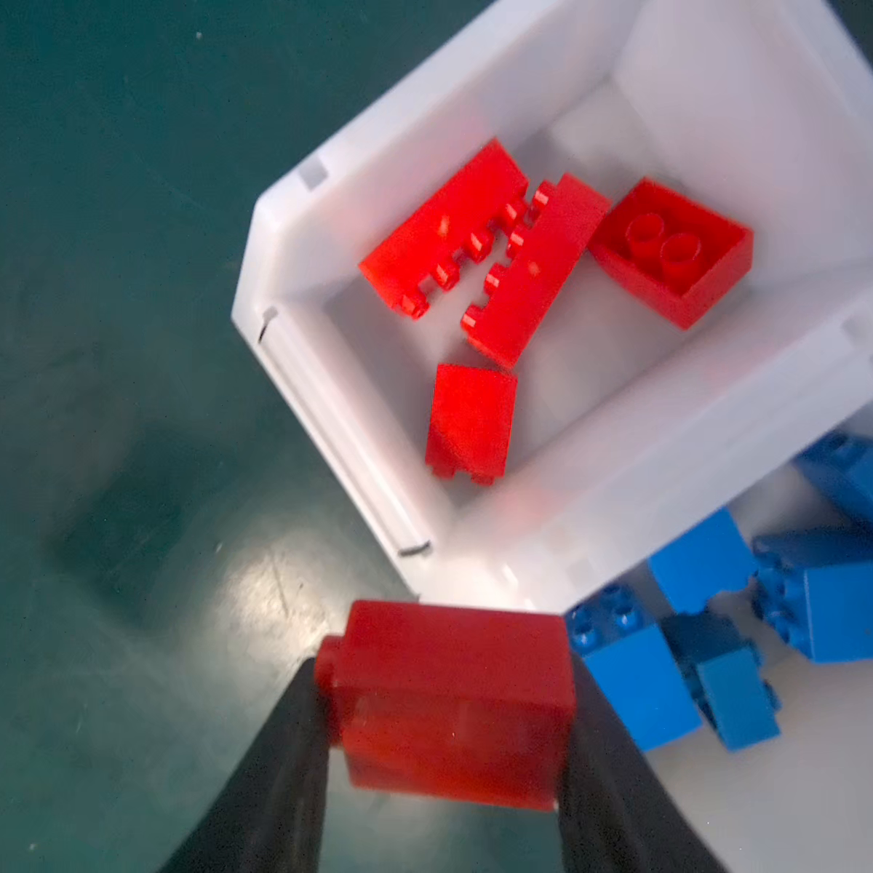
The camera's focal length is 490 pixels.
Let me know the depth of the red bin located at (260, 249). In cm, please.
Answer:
14.8 centimetres
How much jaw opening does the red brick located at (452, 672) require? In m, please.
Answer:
0.041 metres
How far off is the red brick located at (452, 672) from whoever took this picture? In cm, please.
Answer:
7.8 centimetres
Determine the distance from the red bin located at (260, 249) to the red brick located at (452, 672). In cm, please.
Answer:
12.3 centimetres
